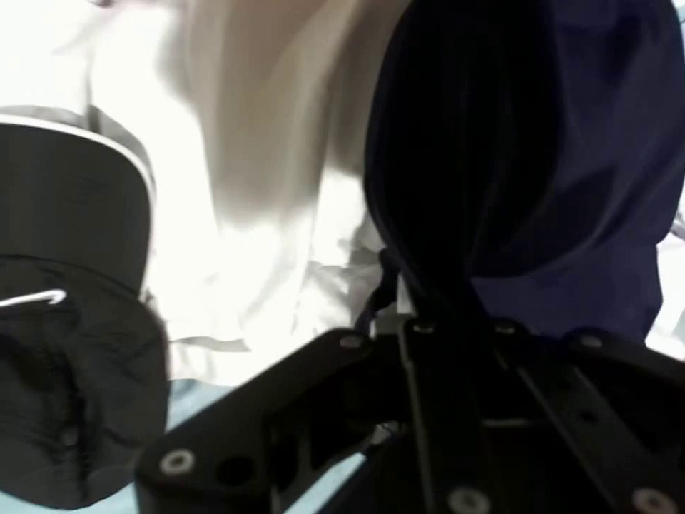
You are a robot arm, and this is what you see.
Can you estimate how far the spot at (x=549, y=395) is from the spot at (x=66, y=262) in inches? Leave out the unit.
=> 11.1
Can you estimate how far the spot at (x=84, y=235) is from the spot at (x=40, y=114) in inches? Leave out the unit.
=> 2.7
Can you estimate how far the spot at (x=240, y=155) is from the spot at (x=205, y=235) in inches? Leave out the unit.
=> 4.2
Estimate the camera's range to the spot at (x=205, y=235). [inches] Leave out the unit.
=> 13.8
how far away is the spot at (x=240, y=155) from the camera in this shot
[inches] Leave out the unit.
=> 10.2
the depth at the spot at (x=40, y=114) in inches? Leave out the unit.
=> 11.3
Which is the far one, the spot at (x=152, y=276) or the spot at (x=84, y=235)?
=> spot at (x=152, y=276)
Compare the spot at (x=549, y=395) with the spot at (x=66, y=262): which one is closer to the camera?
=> spot at (x=549, y=395)
